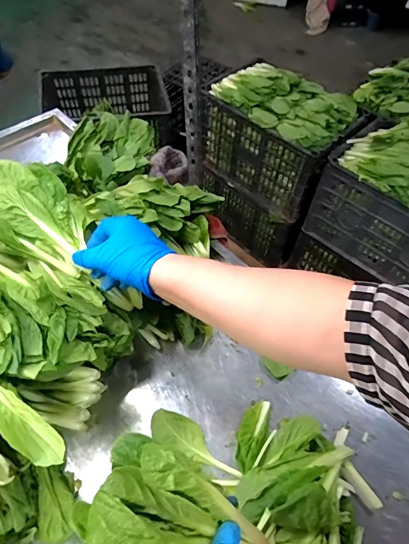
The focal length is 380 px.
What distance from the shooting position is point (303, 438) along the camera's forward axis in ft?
1.690

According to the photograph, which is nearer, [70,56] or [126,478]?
[126,478]

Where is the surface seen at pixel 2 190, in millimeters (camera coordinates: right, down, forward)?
(-249, -101, 468)

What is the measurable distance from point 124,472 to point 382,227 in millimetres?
1014

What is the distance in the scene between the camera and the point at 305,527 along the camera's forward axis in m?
0.449

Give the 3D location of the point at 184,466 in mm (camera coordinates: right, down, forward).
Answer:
(-15, 153, 299)

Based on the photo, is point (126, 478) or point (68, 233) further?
point (68, 233)

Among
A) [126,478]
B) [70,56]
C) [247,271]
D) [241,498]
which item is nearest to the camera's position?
[126,478]

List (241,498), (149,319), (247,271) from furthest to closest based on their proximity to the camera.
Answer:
(149,319) → (241,498) → (247,271)

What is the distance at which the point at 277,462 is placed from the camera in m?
0.490

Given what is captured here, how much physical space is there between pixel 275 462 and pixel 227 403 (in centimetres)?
11.0

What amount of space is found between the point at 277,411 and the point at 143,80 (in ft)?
4.949

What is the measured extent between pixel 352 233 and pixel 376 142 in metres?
0.267

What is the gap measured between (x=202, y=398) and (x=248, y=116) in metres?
0.906

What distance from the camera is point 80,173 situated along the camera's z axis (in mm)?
588

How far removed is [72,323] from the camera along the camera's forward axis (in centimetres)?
43.1

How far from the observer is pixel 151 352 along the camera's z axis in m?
0.610

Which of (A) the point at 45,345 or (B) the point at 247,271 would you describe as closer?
(B) the point at 247,271

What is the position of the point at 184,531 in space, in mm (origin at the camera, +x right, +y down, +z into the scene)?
(-16, 208, 305)

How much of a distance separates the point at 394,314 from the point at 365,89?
1292 millimetres

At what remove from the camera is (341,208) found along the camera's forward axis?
45.04 inches

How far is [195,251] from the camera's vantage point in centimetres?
66.9

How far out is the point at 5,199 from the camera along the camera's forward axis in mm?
466
